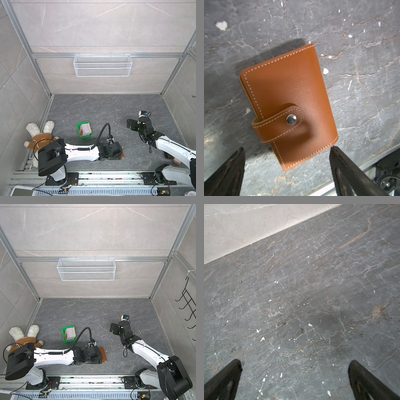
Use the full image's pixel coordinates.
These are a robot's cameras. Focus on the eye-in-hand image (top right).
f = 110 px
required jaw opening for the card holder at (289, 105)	7.9cm
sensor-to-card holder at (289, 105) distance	10.4cm
